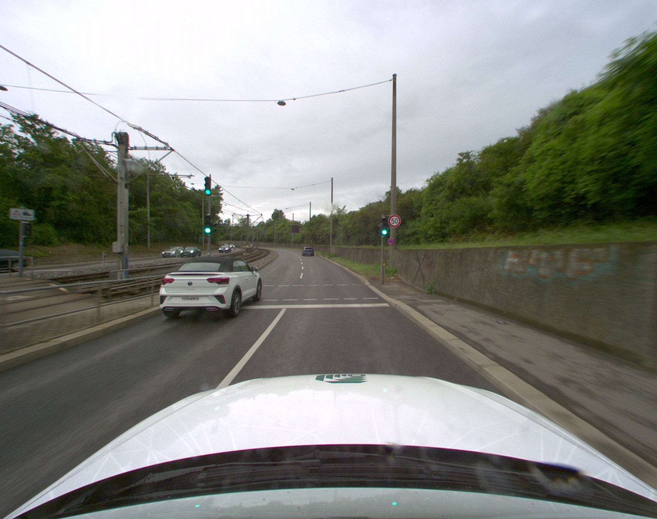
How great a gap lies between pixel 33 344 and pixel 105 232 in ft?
123

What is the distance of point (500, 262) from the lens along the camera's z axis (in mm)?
7045

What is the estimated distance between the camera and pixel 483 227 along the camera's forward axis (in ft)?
38.2

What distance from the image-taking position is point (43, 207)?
2881cm

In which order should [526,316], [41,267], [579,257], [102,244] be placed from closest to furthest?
1. [579,257]
2. [526,316]
3. [41,267]
4. [102,244]

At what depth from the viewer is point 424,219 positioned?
15.9 metres

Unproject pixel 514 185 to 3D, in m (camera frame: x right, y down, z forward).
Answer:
(5.29, -2.06, 8.54)

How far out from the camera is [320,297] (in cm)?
1096

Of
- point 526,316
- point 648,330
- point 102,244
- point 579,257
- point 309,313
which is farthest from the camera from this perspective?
point 102,244

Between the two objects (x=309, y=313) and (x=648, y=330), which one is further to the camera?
(x=309, y=313)

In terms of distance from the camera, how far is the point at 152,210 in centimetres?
4806

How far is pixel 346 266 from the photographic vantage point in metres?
24.6

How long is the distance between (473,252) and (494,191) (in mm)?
2269

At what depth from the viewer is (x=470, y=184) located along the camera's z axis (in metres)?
14.3

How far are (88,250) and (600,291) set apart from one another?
40.5 metres

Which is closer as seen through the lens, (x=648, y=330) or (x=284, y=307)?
(x=648, y=330)

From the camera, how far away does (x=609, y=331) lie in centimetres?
420

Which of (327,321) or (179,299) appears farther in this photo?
(327,321)

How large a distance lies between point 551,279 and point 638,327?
5.52 feet

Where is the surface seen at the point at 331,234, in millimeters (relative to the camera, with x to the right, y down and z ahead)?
(620, -3724, 47209)

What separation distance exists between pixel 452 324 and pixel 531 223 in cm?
549

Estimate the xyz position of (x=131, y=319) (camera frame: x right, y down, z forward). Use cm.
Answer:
(-447, 135, 715)

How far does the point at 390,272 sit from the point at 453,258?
7315 millimetres
